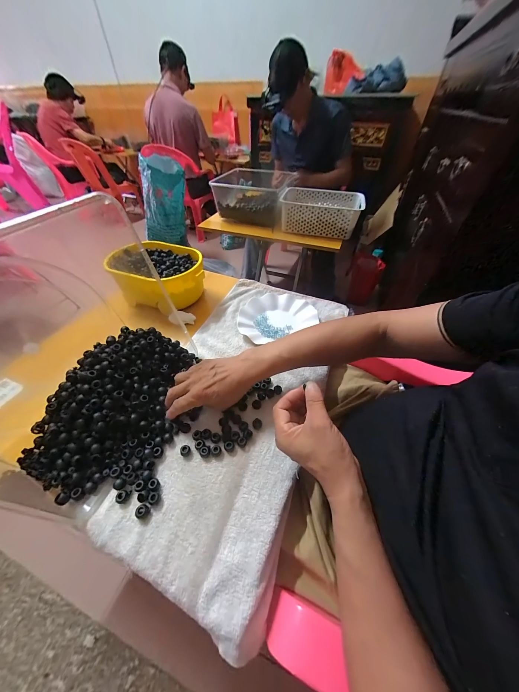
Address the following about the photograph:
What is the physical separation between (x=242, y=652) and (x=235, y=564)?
65 mm

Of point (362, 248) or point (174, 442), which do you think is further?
point (362, 248)

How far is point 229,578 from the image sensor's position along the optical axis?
0.260 m

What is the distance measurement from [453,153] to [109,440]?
1.692 metres

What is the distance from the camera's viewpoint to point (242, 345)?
0.501 metres

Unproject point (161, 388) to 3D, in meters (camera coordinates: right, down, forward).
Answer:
(-0.170, 0.073, 0.397)

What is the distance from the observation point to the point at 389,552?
0.239 metres

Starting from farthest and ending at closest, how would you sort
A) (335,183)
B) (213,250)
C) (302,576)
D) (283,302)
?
(213,250) > (335,183) > (283,302) > (302,576)

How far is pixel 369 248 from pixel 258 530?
1.614 metres

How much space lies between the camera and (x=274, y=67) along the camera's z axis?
3.520ft

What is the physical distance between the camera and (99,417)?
334 mm

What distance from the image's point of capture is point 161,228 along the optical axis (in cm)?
149.9

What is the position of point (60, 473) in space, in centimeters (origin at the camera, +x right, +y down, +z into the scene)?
(-27.2, 17.4, 31.3)

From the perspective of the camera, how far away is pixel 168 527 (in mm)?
291

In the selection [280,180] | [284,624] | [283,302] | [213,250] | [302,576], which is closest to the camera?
[284,624]

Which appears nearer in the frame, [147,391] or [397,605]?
[397,605]

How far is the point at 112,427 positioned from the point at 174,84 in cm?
231.5

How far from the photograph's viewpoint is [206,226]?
1.020 metres

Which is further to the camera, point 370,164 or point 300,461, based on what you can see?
point 370,164

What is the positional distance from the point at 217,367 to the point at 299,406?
0.139 m

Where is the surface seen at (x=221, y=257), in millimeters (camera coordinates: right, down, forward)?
(-363, -834, 2156)

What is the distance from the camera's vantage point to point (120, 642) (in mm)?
544

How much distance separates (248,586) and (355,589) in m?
0.119
